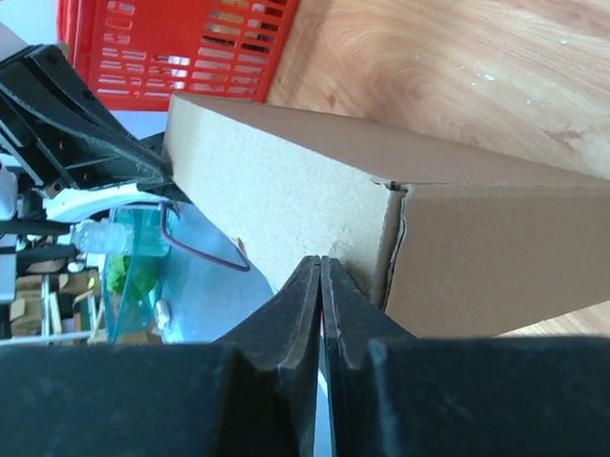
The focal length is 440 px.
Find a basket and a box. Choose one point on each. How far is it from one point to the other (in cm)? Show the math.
Basket: pixel (166, 32), depth ≈ 47.0 cm
Box: pixel (485, 240), depth ≈ 14.7 cm
Offset across the image ≈ 30.7 cm
Depth offset = 47.0 - 14.7 = 32.3 cm
Total distance = √(offset across the image² + depth offset²) = √(30.7² + 32.3²) = 44.6 cm
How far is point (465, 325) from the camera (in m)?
0.16
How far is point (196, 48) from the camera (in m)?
0.50
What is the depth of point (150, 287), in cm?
98.4
